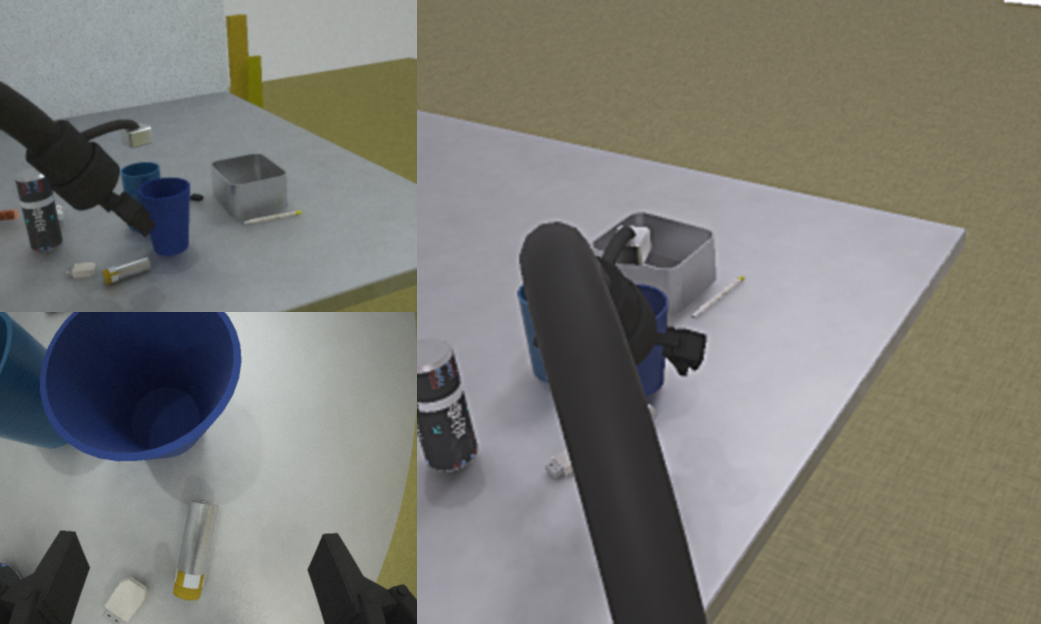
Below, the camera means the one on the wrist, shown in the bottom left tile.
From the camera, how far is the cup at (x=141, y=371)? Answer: 0.163 meters
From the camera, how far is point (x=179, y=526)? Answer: 0.191 meters
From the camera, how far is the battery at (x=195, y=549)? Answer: 0.169 meters
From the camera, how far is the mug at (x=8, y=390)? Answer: 0.099 meters
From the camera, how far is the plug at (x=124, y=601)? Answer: 0.173 meters
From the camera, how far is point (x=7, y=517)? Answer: 0.185 meters
